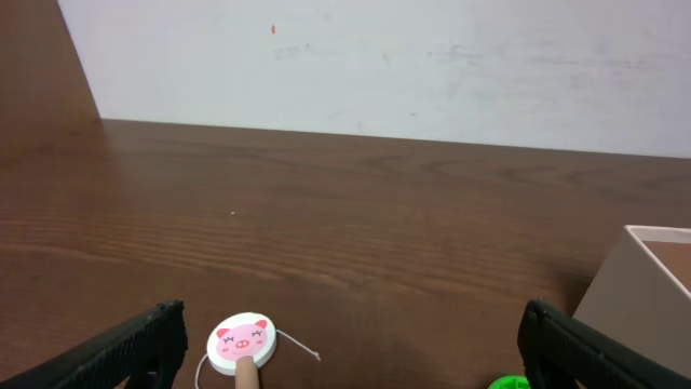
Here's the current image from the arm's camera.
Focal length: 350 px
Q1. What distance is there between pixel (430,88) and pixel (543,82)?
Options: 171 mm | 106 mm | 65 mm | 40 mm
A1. 171 mm

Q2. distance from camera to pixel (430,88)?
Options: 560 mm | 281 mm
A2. 560 mm

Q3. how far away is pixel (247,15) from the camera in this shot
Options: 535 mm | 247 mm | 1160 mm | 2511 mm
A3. 535 mm

